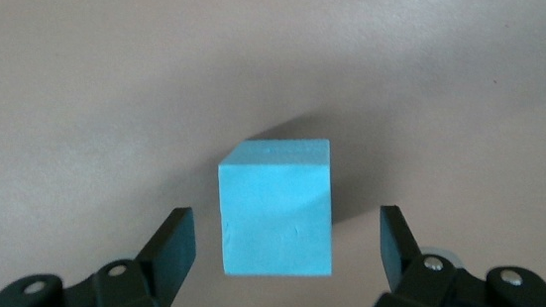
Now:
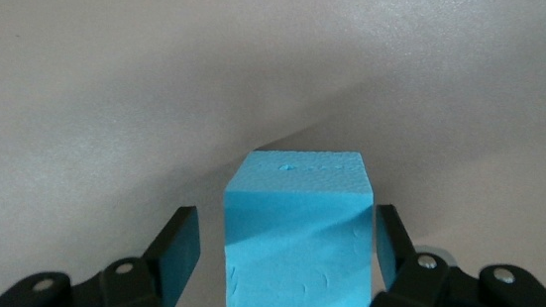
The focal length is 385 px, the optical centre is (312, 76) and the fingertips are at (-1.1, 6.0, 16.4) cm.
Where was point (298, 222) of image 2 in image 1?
[277, 194]
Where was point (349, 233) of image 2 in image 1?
[316, 203]
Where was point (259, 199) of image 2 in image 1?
[246, 174]
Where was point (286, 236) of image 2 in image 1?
[269, 206]
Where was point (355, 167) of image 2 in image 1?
[321, 149]
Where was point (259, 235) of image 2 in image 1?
[247, 205]
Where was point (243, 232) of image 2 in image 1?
[234, 202]
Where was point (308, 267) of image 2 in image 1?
[286, 233]
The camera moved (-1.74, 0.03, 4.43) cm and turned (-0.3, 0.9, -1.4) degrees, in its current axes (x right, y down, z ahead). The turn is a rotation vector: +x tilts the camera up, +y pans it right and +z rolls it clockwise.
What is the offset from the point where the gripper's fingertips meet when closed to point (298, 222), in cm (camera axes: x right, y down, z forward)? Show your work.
In image 1: (277, 194)
Lens distortion: small
With the camera's turn undone = (277, 194) rotated by (0.3, -0.9, 1.4) degrees = (268, 191)
Parallax in y = 191 - 222 = -31 px
Pixels from centre = 191 - 76 = 115 px
Depth = (focal length × move down - pixels from centre × move ahead) / parallax = (385 × 0.03 - 115 × 4.43) / (-31) = (11.55 - 509.45) / (-31) = -497.9 / (-31) = 16.1 cm
Right of the camera = (x - centre x) × depth / focal length = (298 - 312) × 16.1 / 385 = -0.6 cm
Down from the camera = (y - centre y) × depth / focal length = (222 - 76) × 16.1 / 385 = 6.1 cm
From the fingertips = (right, down, depth) - fingertips = (-0.6, 6.1, 16.1) - (-1.1, 6.0, 16.4) = (0.5, 0.1, -0.3) cm
Would closing now pinch that exact spot? yes
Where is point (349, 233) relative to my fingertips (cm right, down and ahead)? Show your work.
In image 1: (316, 203)
Lens distortion: small
With the camera's turn undone = (316, 203) rotated by (0.3, -0.9, 1.4) degrees = (307, 201)
Parallax in x = 307 - 349 = -42 px
Pixels from centre = 307 - 312 = -5 px
Depth = (focal length × move right - pixels from centre × move ahead) / parallax = (385 × (-1.74) - (-5) × 4.43) / (-42) = (-669.9 - (-22.15)) / (-42) = -647.75 / (-42) = 15.4 cm
Right of the camera = (x - centre x) × depth / focal length = (349 - 312) × 15.4 / 385 = 1.5 cm
Down from the camera = (y - centre y) × depth / focal length = (233 - 76) × 15.4 / 385 = 6.3 cm
From the fingertips = (right, down, depth) - fingertips = (1.5, 6.3, 15.4) - (-1.1, 6.0, 16.4) = (2.6, 0.3, -1.0) cm
Would closing now pinch that exact spot? maybe
